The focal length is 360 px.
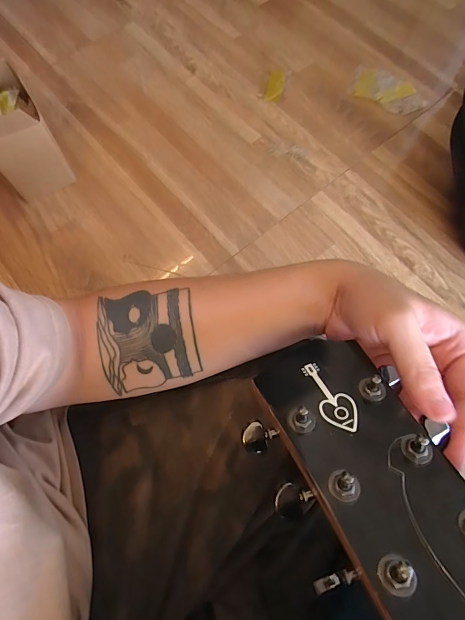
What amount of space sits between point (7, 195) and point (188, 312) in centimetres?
54.6

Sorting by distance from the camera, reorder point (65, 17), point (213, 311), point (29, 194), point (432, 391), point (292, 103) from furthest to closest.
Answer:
point (65, 17) > point (292, 103) > point (29, 194) > point (213, 311) > point (432, 391)

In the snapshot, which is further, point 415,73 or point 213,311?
point 415,73

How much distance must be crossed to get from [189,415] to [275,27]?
2.747 ft

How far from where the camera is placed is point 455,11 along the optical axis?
0.77m

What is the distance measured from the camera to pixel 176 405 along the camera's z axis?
1.063 feet

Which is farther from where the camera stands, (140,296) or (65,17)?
(65,17)

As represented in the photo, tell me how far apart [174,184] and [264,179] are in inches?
6.59

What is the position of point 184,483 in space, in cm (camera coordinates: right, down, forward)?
(-4.1, 14.8, 30.4)

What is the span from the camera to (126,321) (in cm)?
28.9

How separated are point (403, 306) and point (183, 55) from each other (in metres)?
0.79

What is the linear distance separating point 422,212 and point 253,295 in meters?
0.49

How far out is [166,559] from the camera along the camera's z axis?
0.29 m

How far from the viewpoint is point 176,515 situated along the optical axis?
300 millimetres

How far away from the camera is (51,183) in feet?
2.02

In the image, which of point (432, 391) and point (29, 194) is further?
point (29, 194)

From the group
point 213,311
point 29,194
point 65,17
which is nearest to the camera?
point 213,311

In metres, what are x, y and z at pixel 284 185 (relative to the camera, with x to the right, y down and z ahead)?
(0.094, -0.226, 0.649)

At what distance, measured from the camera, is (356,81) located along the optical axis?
70.8 cm

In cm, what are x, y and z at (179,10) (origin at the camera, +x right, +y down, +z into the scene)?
(-12.1, -67.7, 80.4)

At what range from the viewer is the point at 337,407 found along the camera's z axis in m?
0.21

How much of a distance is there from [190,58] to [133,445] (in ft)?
2.57

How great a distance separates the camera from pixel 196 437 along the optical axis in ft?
1.01
